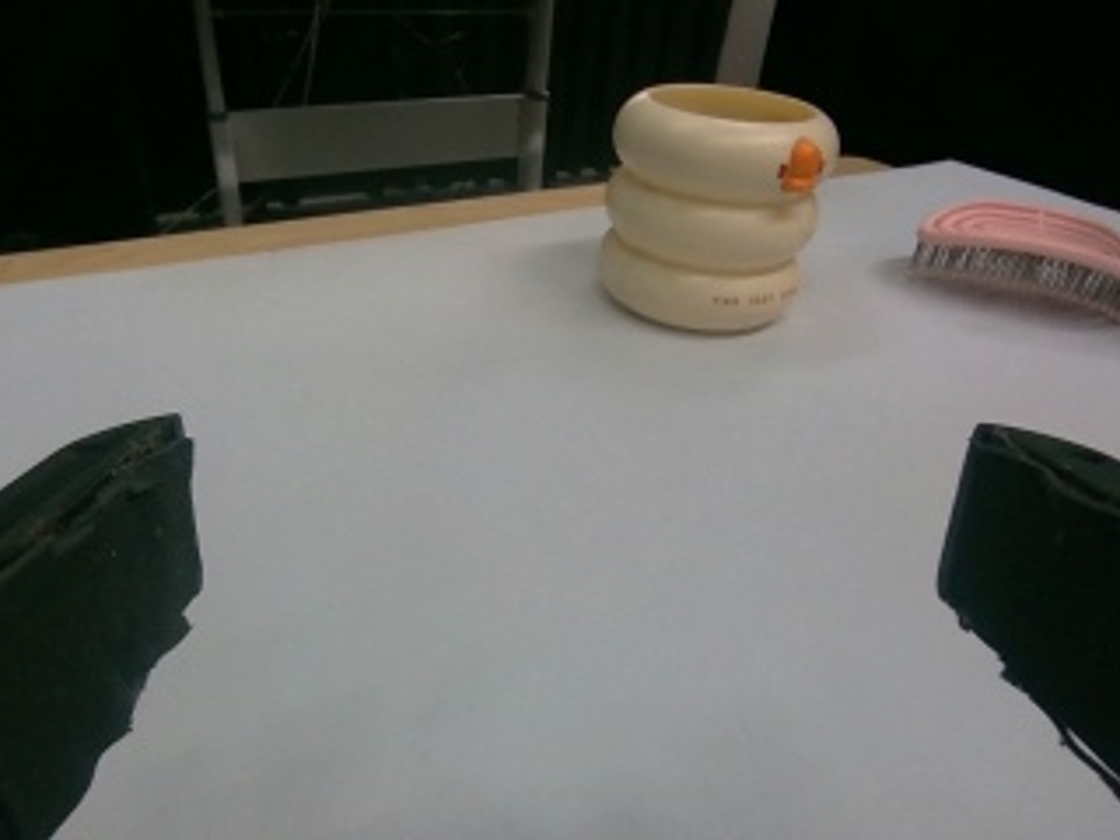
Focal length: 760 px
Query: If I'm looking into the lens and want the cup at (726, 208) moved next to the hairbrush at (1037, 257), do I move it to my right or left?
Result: left
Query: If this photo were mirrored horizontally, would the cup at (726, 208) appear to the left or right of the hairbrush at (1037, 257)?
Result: right
